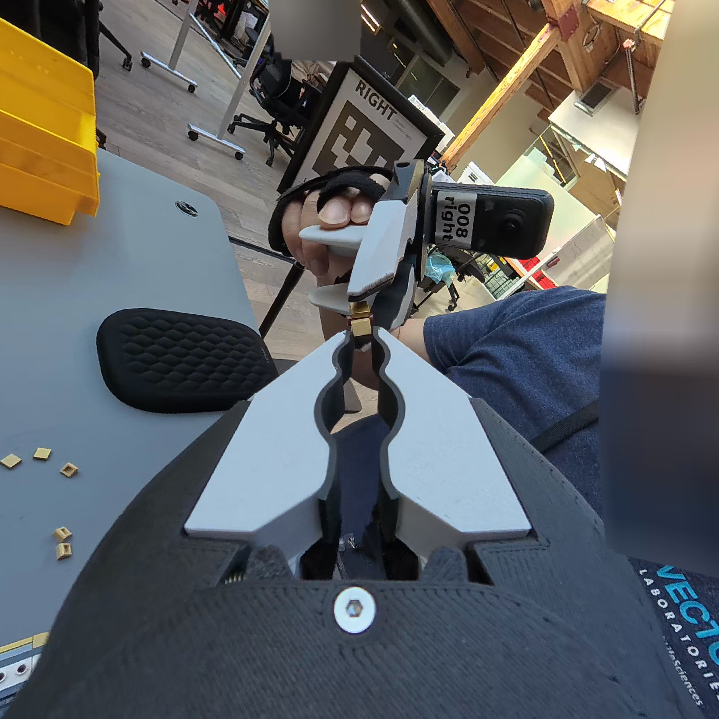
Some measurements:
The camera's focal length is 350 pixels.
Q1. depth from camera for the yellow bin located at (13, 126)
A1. 12.6 inches

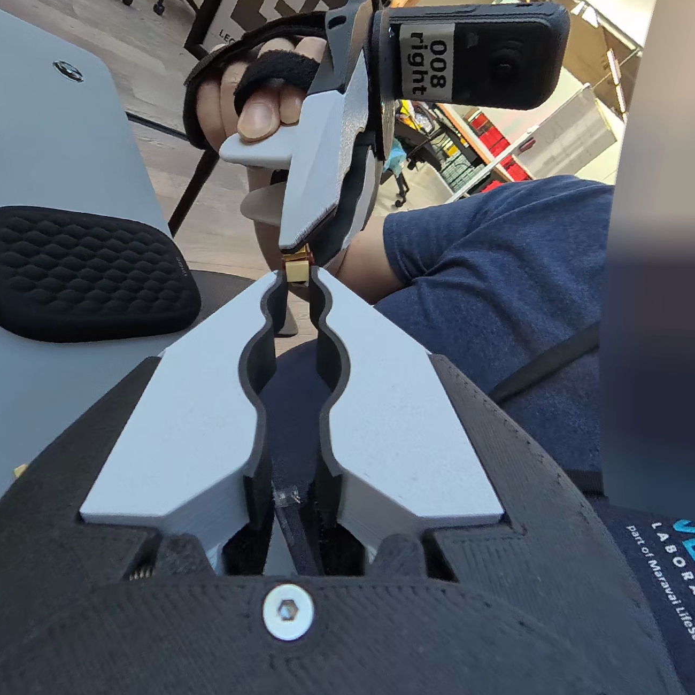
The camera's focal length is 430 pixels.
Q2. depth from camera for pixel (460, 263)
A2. 15.3 inches

